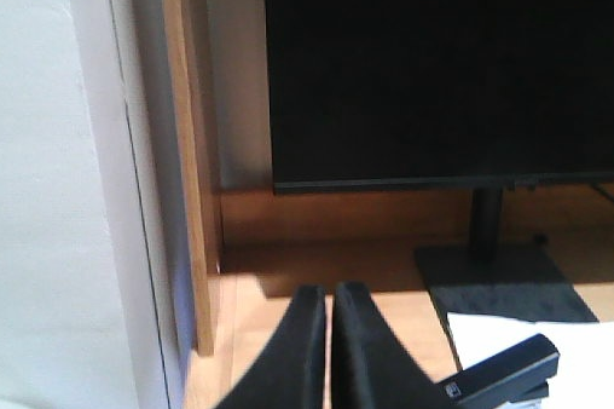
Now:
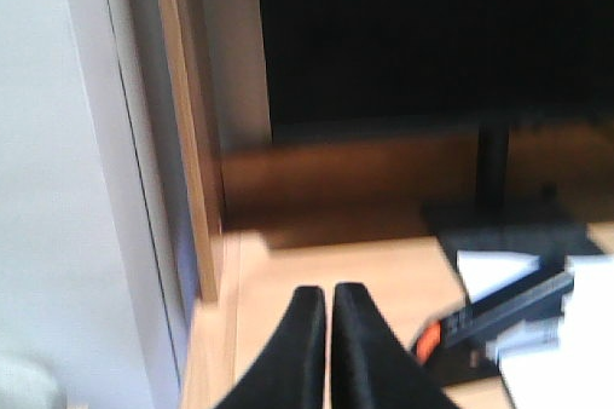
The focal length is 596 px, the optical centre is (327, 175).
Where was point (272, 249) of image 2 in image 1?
[268, 296]
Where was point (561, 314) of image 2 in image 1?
[545, 387]
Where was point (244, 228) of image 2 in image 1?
[241, 270]
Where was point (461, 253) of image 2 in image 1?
[451, 315]
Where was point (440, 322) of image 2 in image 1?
hidden
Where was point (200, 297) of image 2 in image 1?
[196, 346]
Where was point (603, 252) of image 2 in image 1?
[590, 318]
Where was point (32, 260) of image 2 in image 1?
[34, 310]
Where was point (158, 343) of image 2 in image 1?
[153, 384]
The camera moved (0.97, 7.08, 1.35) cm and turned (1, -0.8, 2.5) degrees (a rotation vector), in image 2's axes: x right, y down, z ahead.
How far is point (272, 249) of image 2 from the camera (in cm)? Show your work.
Match in image 1: (268, 296)
Lens distortion: small
Corrected for the turn = (268, 296) rotated by (-1, 0.8, -2.5) degrees = (282, 309)
Disparity in y = 309 − 249 = 60 px
Pixels from centre = 309 − 175 = 134 px
Depth = (focal length × move down − pixels from centre × move ahead) / disparity = (596 × 7.08 − 134 × 1.35) / 60 = (4219.68 − 180.9) / 60 = 4038.78 / 60 = 67.3 cm
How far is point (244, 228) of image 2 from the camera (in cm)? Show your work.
Match in image 1: (241, 270)
Lens distortion: small
Corrected for the turn = (241, 270) rotated by (-1, 0.8, -2.5) degrees = (254, 284)
Disparity in y = 284 − 228 = 56 px
Pixels from centre = 284 − 175 = 109 px
Depth = (focal length × move down − pixels from centre × move ahead) / disparity = (596 × 7.08 − 109 × 1.35) / 56 = (4219.68 − 147.15) / 56 = 4072.53 / 56 = 72.7 cm
